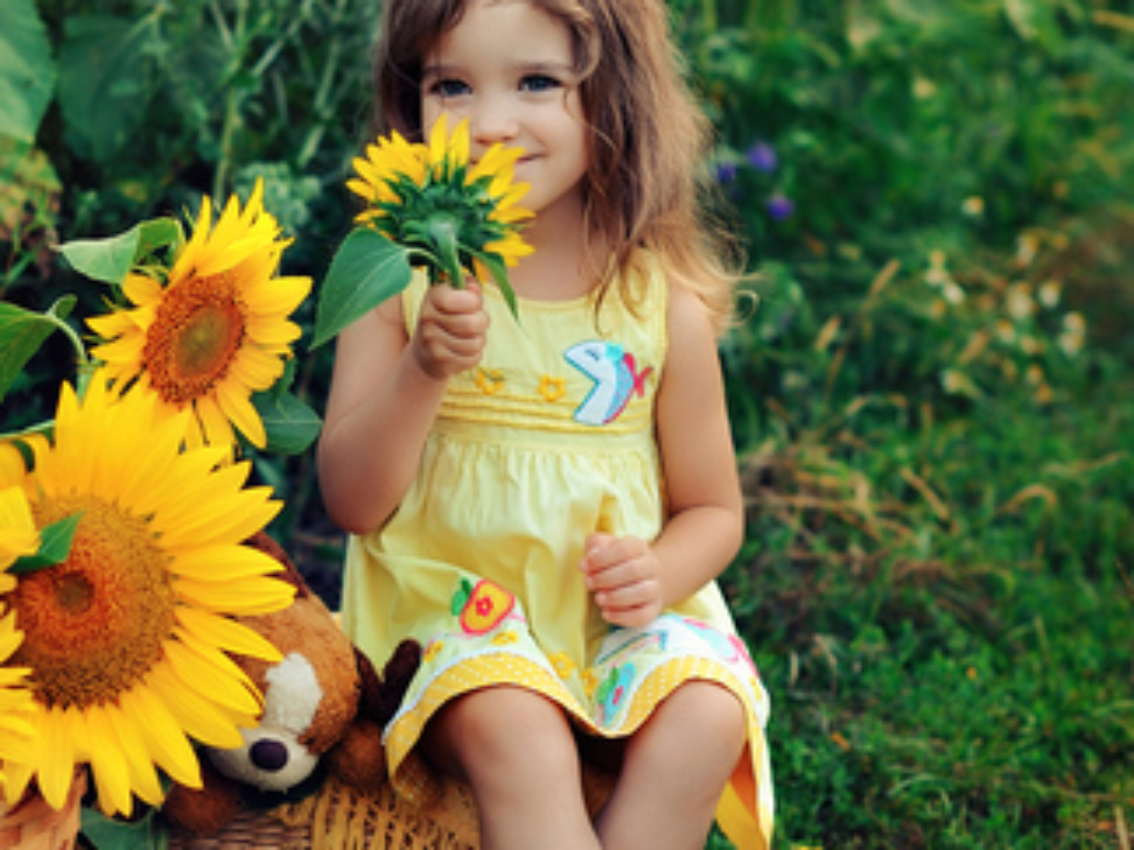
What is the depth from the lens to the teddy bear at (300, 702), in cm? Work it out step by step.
Opposite edges: (271, 538), (174, 824)
True span parallel to the image plane ≈ 27.9 cm
Span in the image = √((271 − 174)² + (824 − 538)²) = 302 px
Focal length ≈ 2120 px
Depth = focal length × true span / span in the image = 2120 × 27.9 / 302 = 195.9 cm
